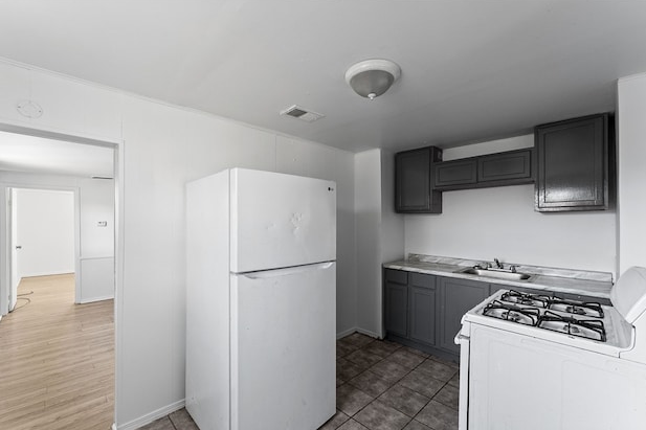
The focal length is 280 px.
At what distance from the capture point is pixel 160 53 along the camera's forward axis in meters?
1.45

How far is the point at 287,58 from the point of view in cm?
149

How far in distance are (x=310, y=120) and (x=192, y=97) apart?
933 millimetres

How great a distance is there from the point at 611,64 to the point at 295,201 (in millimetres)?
1912

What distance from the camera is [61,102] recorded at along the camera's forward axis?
165 cm

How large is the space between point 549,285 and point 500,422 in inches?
57.7

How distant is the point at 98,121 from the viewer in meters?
1.77

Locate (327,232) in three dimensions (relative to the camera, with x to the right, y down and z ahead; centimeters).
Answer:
(3, 13, 196)

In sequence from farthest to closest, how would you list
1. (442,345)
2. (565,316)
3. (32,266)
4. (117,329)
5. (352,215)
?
(32,266) → (352,215) → (442,345) → (117,329) → (565,316)

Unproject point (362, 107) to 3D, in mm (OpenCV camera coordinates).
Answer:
(303, -822, 2156)

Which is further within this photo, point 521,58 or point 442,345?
point 442,345

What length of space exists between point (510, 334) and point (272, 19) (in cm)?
178

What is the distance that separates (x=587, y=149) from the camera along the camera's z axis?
2277mm

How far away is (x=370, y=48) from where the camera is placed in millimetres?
1411

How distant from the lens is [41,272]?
22.9 ft

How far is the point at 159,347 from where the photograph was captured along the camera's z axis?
1.97 meters

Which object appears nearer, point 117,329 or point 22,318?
point 117,329

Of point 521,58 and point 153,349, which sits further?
point 153,349

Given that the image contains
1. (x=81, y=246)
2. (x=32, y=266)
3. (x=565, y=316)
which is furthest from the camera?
(x=32, y=266)

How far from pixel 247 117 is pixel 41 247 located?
8.25 meters

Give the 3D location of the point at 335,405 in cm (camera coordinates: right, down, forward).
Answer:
(9, 140, 205)

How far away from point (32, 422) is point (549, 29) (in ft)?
12.6

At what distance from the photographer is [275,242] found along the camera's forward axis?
1661mm
